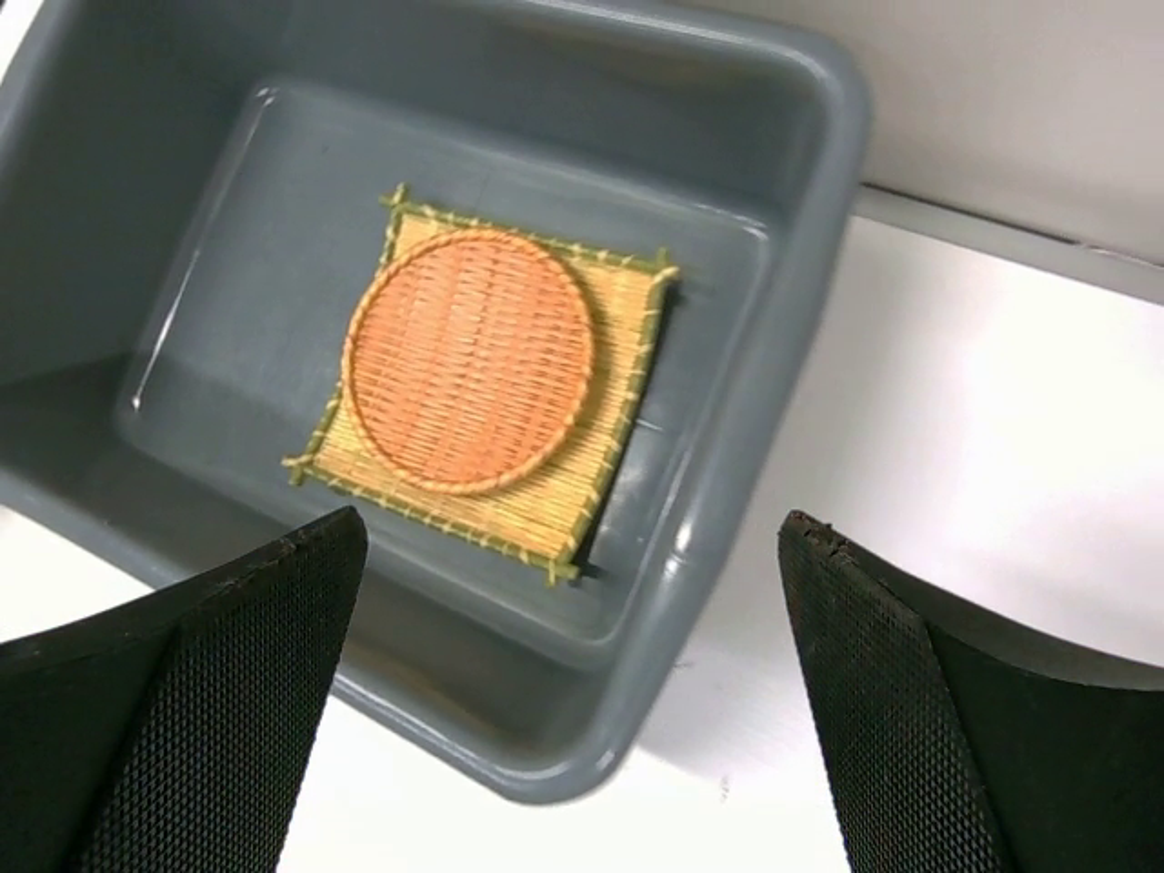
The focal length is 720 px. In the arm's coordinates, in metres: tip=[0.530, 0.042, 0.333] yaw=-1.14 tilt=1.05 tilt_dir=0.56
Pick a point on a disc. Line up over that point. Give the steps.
Disc: pixel (471, 359)
Going straight down, the gripper lands at: (672, 537)
Error right in the image ≈ -0.144 m
Error up in the image ≈ 0.119 m
Image right, in the arm's axes = (cos(yaw), sin(yaw)) = (cos(-1.14), sin(-1.14)) = (0.418, -0.909)
Image up, in the arm's axes = (-sin(yaw), cos(yaw)) = (0.909, 0.418)
Move = error right × image right + error up × image up = -0.144 × (0.418, -0.909) + 0.119 × (0.909, 0.418) = (0.048, 0.181) m
Target = tip + move = (0.530, 0.042) + (0.048, 0.181) = (0.578, 0.223) m
Distance to move = √(0.048² + 0.181²) = 0.187 m
Lined up to begin with (within 0.02 m)? 0.187 ≥ 0.02, so no
